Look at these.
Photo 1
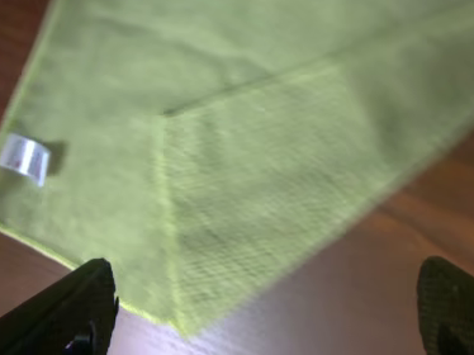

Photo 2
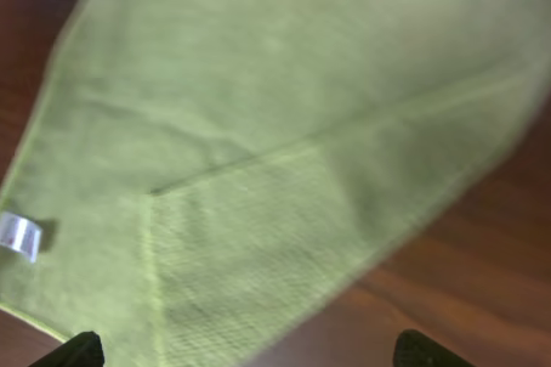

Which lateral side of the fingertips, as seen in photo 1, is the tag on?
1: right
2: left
2
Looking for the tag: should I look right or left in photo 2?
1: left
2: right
1
